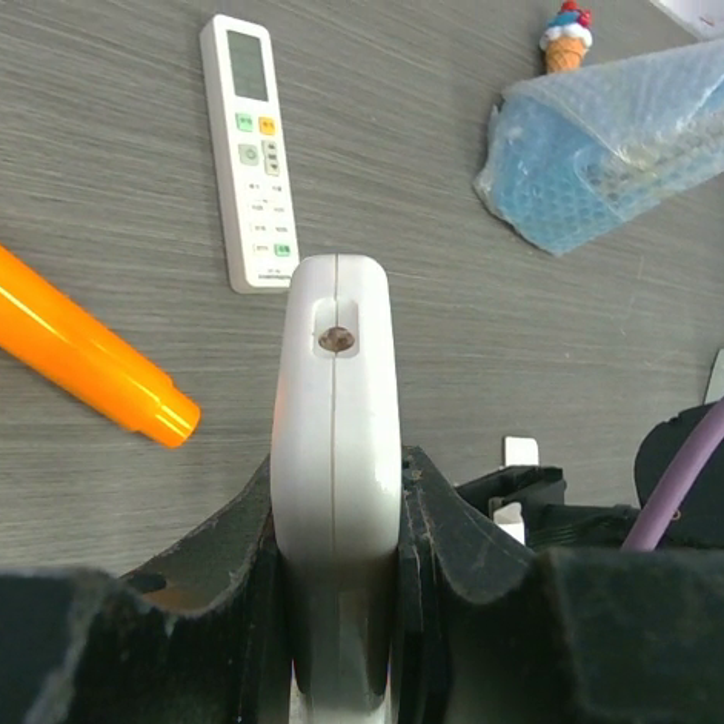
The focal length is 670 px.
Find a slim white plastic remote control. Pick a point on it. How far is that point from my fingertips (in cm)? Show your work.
Where the fingertips would meet: at (350, 452), depth ≈ 14.9 cm
Slim white plastic remote control: at (243, 116), depth ≈ 35.6 cm
Forward = object depth - fingertip depth = 35.6 - 14.9 = 20.7 cm
Right of the fingertips ≈ -6.2 cm
Down from the fingertips ≈ -15.5 cm
Total distance = √(forward² + right² + down²) = √(20.7² + (-6.2)² + (-15.5)²) = 26.6 cm
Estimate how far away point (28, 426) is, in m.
0.289
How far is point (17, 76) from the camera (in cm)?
30.2
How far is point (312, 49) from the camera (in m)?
0.417
